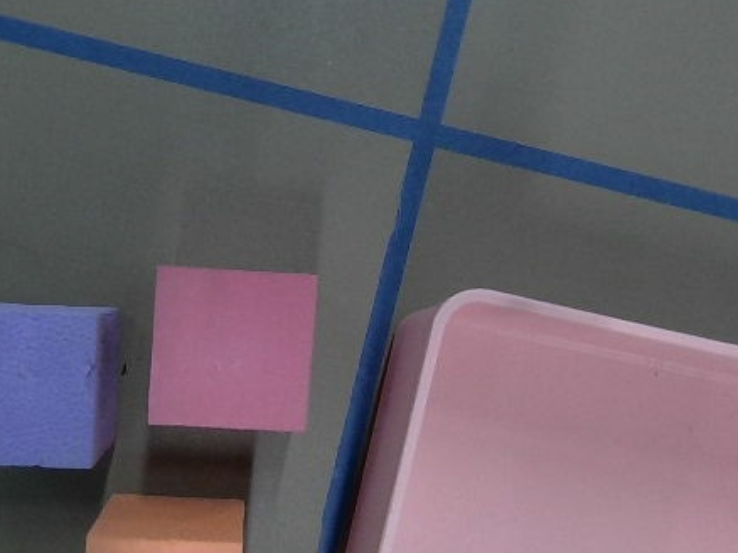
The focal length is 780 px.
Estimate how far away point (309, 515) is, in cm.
35.8
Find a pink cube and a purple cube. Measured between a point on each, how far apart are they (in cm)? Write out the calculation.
Pink cube: at (235, 329), depth ~ 28.9 cm
Purple cube: at (27, 375), depth ~ 28.6 cm
Offset in the image plane ~ 7.8 cm
Depth offset = 28.9 - 28.6 = 0.3 cm
Total distance = sqrt(offset in the image plane**2 + depth offset**2) = sqrt(7.8**2 + 0.3**2) = 7.8 cm
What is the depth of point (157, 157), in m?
0.34
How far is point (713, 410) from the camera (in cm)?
36.3
